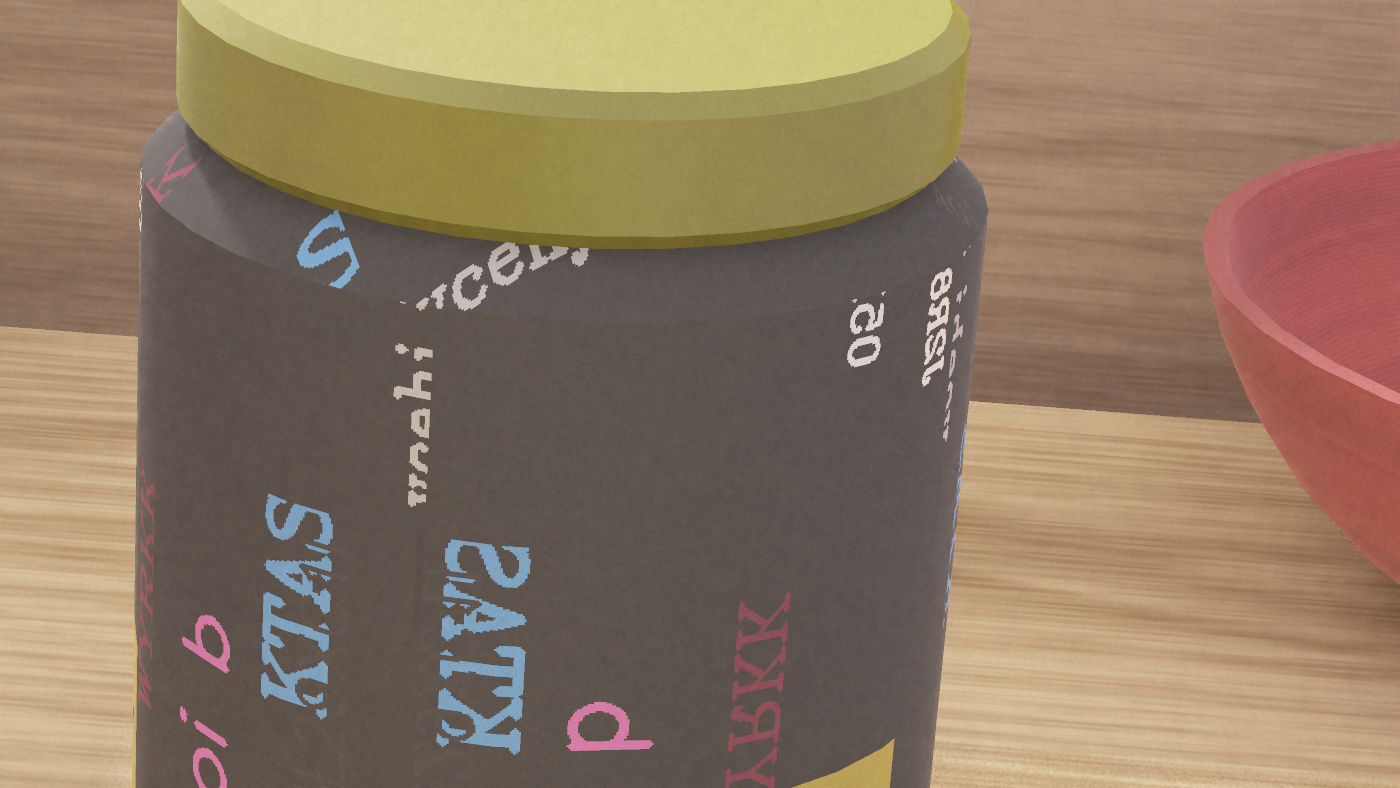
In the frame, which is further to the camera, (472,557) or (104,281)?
(104,281)

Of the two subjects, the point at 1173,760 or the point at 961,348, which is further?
the point at 1173,760

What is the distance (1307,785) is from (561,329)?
154mm

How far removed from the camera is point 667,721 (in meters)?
0.353

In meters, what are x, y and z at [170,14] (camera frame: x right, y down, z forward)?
(-0.080, -0.058, 0.568)

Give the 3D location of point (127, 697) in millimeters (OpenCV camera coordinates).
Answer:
(-69, 37, 453)

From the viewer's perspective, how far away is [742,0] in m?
0.365

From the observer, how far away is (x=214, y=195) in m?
0.353

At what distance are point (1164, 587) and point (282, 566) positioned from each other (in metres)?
0.182

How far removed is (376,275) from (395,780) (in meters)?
0.050

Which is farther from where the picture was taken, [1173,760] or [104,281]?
[104,281]

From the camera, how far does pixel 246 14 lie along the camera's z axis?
0.349 m

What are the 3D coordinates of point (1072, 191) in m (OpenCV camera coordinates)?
(0.057, -0.031, 0.573)

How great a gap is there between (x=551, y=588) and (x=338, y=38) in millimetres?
54

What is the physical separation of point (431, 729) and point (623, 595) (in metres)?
0.023

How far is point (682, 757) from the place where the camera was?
0.356 metres

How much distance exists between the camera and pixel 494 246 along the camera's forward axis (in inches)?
13.36

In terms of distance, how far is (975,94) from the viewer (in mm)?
568

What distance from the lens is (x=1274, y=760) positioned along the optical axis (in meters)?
0.458

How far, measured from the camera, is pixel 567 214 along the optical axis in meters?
0.336

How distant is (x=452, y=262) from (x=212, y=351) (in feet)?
0.094

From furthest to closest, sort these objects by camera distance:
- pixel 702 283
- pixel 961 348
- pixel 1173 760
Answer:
pixel 1173 760, pixel 961 348, pixel 702 283

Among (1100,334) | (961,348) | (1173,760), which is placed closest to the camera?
(961,348)
